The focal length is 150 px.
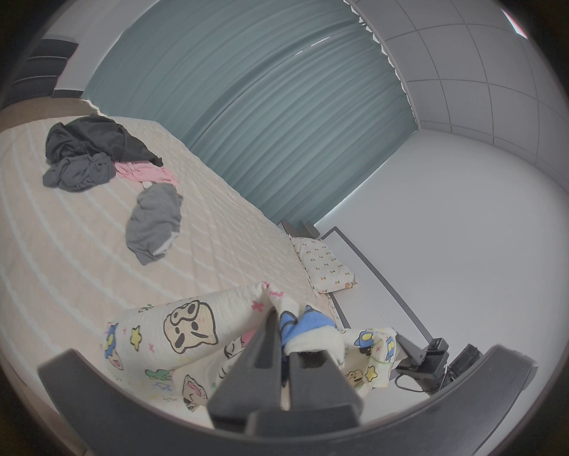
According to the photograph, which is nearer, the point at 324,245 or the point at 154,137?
the point at 154,137

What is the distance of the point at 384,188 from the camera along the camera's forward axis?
5.048 feet

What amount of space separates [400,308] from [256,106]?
79.64 inches

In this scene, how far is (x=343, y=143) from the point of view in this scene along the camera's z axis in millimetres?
1555

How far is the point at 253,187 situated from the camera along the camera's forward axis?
1623mm

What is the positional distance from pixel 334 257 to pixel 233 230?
3.325 feet

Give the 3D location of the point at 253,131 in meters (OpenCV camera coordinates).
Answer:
(-0.289, -0.928, 1.318)

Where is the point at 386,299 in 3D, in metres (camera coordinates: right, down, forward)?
(0.744, 0.514, 0.918)

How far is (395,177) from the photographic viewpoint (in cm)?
150.8

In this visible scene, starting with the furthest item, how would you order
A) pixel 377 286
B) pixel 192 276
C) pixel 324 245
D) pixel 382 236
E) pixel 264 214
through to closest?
pixel 264 214 > pixel 324 245 > pixel 382 236 > pixel 377 286 > pixel 192 276

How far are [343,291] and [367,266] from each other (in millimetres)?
294

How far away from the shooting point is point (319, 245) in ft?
4.967

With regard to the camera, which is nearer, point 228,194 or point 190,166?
point 190,166

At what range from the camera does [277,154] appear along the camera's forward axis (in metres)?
1.492

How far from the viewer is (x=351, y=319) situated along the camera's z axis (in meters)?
0.994

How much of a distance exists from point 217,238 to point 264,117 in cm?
128.9

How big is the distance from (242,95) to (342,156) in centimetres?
124.4

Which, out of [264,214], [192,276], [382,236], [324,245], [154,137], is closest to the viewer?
[192,276]

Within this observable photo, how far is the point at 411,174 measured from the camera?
4.454 ft

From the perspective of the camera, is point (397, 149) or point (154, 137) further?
point (397, 149)

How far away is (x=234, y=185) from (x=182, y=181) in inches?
36.31

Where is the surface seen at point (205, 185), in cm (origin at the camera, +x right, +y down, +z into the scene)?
(-48.1, -26.3, 86.7)

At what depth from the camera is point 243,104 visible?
3.792 feet
